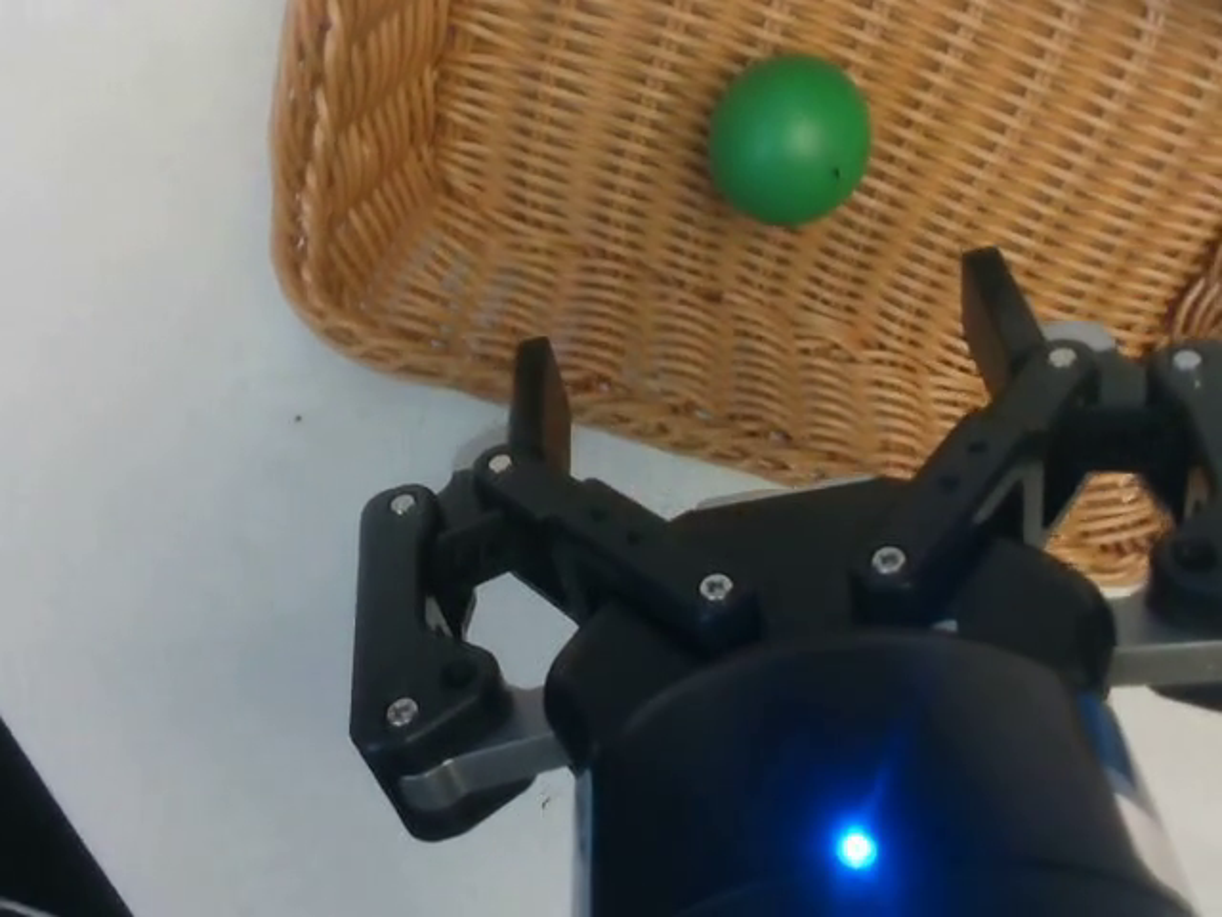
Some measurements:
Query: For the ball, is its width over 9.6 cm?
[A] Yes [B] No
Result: [B]
